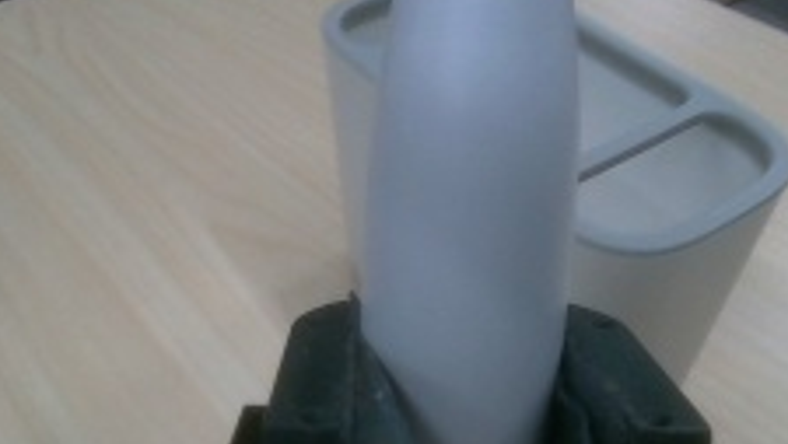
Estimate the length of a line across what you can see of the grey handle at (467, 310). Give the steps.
True size ≈ 2.4 cm
Endpoints: (360, 302), (566, 319)
Size in the image = √((566 − 360)² + (319 − 302)²) = 207 px
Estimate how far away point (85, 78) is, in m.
0.437
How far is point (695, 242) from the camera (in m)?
0.183
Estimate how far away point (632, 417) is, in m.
0.074
